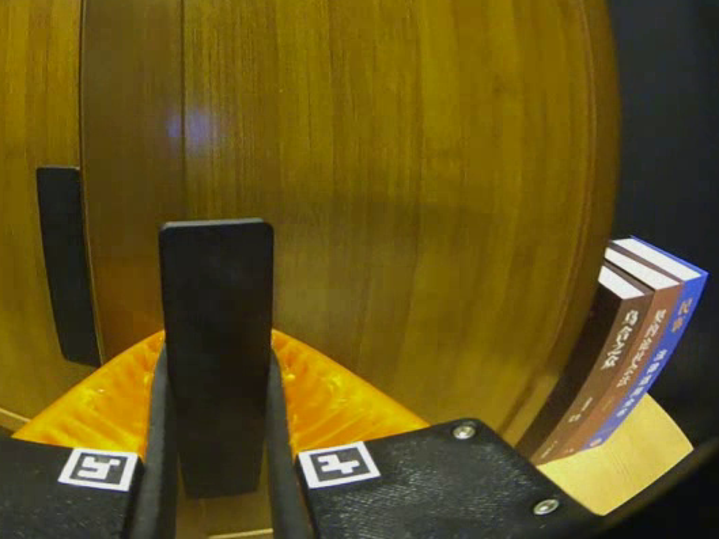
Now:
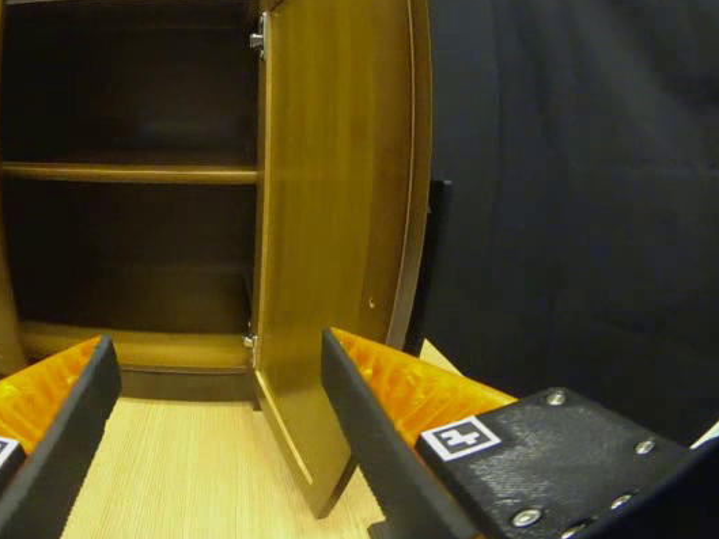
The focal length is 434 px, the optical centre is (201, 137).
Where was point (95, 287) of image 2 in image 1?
hidden
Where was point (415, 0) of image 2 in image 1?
moved
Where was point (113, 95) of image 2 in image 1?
hidden
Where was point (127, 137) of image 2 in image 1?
hidden
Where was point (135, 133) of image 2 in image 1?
hidden
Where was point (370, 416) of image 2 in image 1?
on the gripper
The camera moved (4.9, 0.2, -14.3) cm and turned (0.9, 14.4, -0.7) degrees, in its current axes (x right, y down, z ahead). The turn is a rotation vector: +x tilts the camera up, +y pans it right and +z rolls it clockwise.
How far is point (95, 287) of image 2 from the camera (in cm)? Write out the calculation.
Same point in image 1: hidden, so can't triangulate
Depth ≈ 75.5 cm
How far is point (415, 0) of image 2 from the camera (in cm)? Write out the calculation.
Same point in image 1: it moved, so can't triangulate
Depth ≈ 15.7 cm
